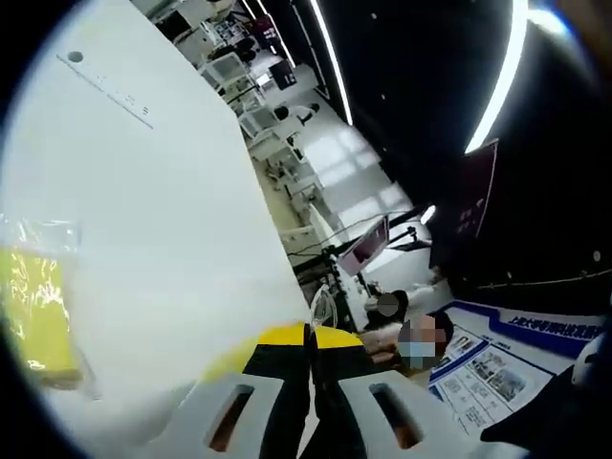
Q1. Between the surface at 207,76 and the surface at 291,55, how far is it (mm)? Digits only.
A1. 5013

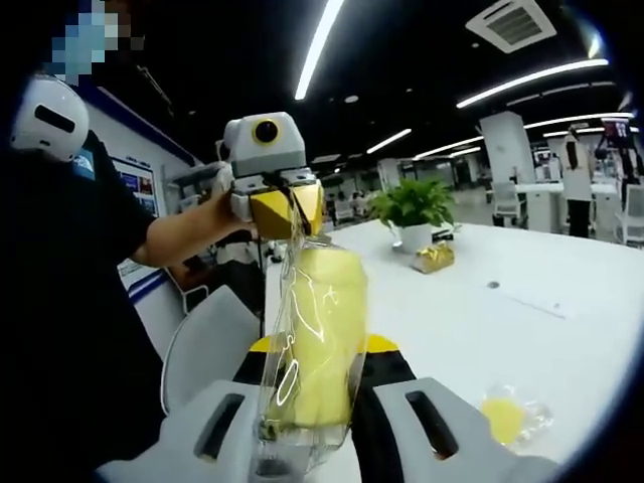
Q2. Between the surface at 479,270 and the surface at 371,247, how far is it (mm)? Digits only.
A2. 659

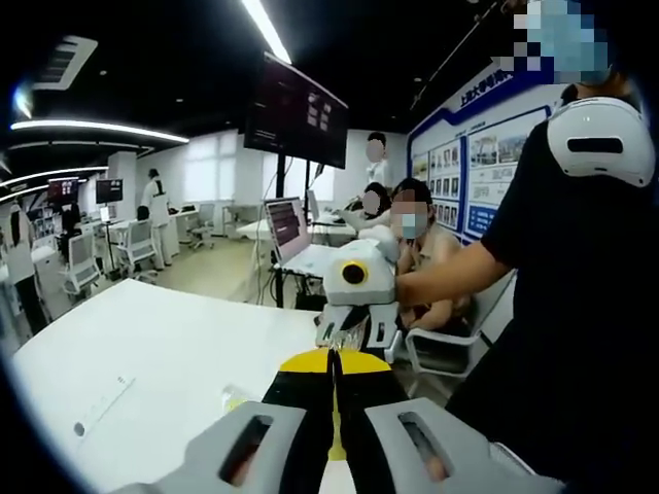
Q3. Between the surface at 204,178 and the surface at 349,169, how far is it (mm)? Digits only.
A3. 3337

